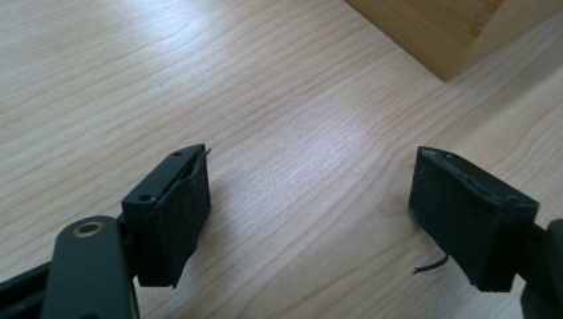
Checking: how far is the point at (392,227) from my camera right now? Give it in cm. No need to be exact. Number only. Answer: 10
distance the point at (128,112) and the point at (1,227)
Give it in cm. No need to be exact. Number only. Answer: 6
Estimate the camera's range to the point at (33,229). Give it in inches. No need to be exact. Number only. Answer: 4
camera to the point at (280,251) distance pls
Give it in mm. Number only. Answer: 97
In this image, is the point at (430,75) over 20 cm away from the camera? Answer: nope
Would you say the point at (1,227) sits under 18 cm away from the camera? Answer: yep
